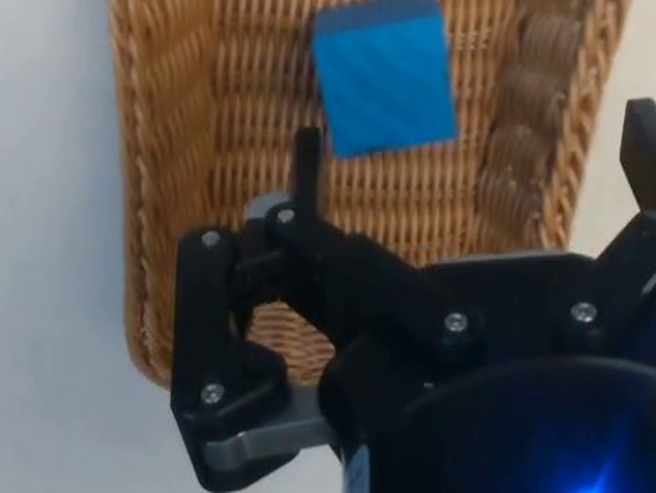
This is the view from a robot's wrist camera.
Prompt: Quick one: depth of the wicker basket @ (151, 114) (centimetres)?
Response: 33.9 centimetres

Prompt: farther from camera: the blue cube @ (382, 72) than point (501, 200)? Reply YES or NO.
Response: NO

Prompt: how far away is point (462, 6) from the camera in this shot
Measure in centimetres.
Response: 36.0 centimetres

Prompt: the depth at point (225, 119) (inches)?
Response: 15.1 inches

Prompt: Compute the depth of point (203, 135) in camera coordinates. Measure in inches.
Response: 15.1 inches

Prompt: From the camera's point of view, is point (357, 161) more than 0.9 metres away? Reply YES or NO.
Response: NO

